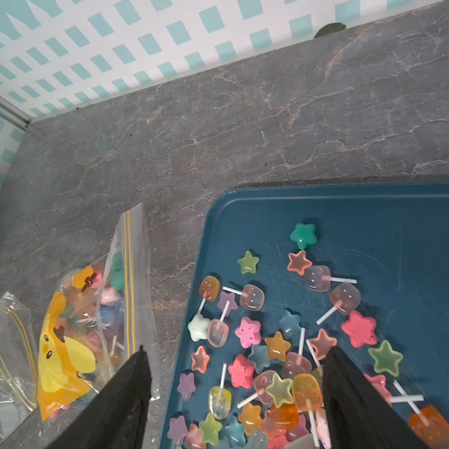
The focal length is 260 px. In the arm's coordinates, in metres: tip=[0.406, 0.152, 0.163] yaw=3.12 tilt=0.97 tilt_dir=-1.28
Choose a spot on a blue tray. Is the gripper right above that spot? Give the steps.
Blue tray: pixel (441, 248)
Where the gripper would land: (307, 363)
Offset right in the image ≈ 0.114 m
Offset up in the image ≈ 0.078 m
Image right, in the arm's axes = (cos(yaw), sin(yaw)) = (cos(3.12), sin(3.12)) = (-1.000, 0.022)
Image up, in the arm's axes = (-sin(yaw), cos(yaw)) = (-0.022, -1.000)
Move = offset right × image right + offset up × image up = 0.114 × (-1.000, 0.022) + 0.078 × (-0.022, -1.000) = (-0.116, -0.075) m
Target = tip + move = (0.406, 0.152) + (-0.116, -0.075) = (0.290, 0.077) m
Distance to move = √((-0.116)² + (-0.075)²) = 0.138 m
Lined up (within 0.02 m)? 0.138 ≥ 0.02, so no
